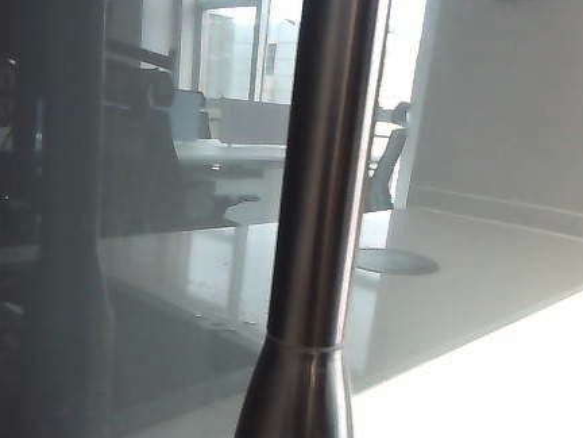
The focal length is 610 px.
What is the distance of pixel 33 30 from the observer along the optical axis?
0.610ft

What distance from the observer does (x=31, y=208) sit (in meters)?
0.193

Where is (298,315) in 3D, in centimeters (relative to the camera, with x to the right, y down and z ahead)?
(0.2, 2.8, 17.4)

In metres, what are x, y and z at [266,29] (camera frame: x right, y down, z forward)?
(-0.010, -0.076, 0.253)

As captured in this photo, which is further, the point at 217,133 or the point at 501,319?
the point at 501,319

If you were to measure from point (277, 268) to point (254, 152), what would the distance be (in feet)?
0.309

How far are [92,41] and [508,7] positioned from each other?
30.5 centimetres

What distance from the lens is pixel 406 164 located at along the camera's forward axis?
0.363 metres

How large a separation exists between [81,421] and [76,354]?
27 millimetres

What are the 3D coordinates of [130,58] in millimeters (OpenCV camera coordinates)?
(-55, -54, 211)

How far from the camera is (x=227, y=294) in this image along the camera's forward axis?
0.863 feet

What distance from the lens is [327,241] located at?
170 mm

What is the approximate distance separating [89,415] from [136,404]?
2.1cm

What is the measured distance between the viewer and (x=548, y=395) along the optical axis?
52.5 centimetres

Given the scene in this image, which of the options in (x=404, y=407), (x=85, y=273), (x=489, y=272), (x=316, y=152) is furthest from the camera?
(x=489, y=272)

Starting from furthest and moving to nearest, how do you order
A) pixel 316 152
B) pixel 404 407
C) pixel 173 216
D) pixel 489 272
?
pixel 489 272 → pixel 404 407 → pixel 173 216 → pixel 316 152

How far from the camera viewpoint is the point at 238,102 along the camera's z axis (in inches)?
9.82

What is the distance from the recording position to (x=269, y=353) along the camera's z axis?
0.179m

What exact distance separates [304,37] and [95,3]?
0.249ft

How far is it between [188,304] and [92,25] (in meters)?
0.111

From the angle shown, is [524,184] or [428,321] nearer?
[428,321]

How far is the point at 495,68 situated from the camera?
1.377 feet

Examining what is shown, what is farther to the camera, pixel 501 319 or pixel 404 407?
pixel 501 319
